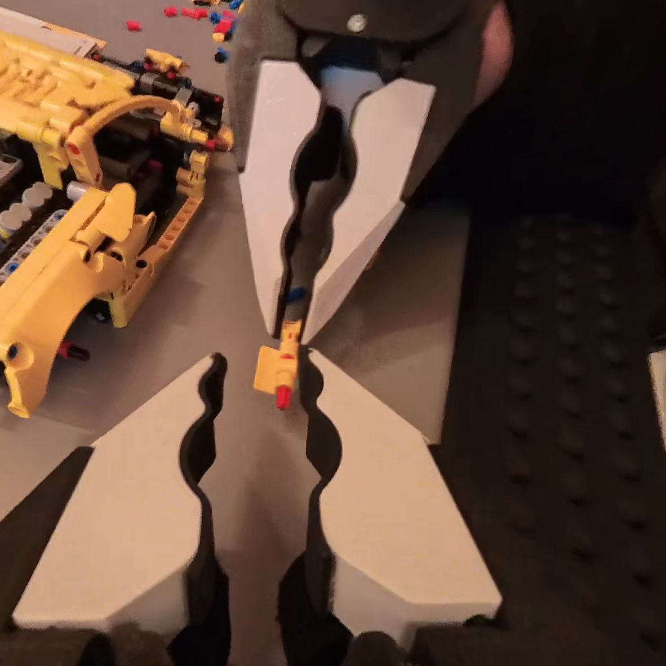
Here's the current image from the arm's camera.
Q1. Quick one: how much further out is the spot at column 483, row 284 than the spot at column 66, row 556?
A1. around 20.7 cm

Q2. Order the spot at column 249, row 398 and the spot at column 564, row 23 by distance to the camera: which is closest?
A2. the spot at column 249, row 398

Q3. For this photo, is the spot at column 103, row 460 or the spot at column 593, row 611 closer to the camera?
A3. the spot at column 103, row 460

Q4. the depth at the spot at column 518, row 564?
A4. around 7.1 cm

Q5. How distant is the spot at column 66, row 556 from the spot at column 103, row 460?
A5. around 2.3 cm

